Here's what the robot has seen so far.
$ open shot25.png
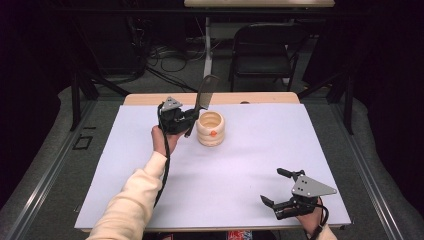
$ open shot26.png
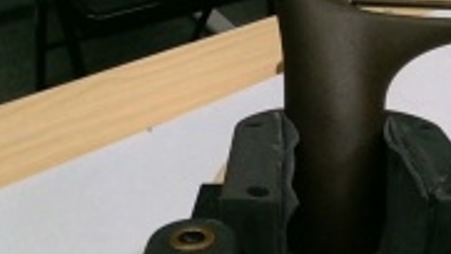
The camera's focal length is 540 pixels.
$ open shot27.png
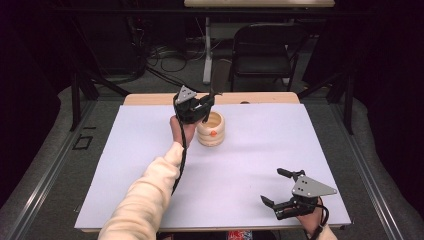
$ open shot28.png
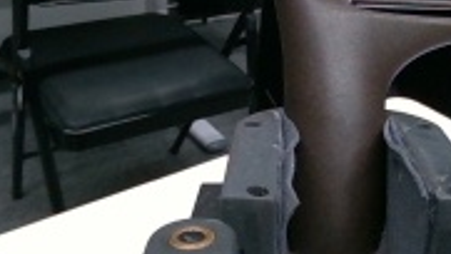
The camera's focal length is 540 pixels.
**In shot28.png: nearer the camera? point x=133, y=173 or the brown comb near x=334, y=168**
Should be the brown comb near x=334, y=168.

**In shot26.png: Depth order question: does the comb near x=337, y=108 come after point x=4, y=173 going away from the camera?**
no

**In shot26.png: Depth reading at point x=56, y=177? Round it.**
31 cm.

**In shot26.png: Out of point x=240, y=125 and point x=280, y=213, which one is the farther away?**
Point x=240, y=125 is the farther one.

